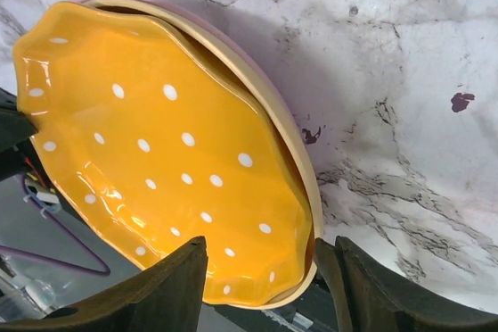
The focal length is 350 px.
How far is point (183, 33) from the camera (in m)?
0.148
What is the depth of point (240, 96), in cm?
15.2
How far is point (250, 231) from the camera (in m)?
0.213
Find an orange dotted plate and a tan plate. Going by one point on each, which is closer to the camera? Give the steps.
Orange dotted plate: at (160, 149), depth ≈ 21.1 cm
Tan plate: at (281, 118), depth ≈ 14.9 cm
Comparison: 14.9 < 21.1
Closer to the camera: tan plate
